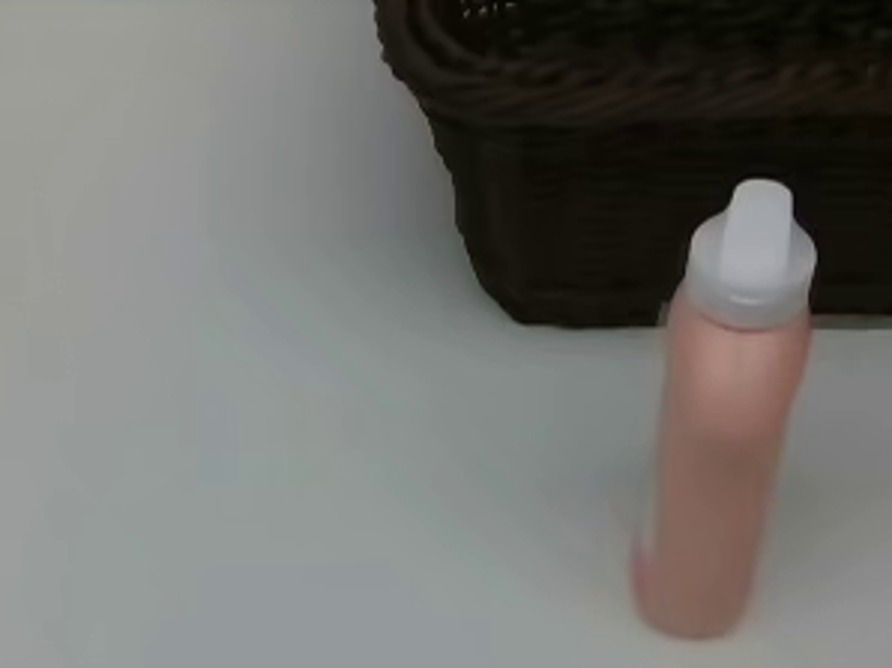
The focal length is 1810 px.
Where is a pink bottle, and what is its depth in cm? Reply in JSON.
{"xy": [737, 316], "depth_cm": 39.3}
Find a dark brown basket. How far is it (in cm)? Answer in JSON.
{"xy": [624, 31], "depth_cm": 62.3}
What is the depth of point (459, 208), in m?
0.524
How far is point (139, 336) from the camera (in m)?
0.542
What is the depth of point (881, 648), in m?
0.465
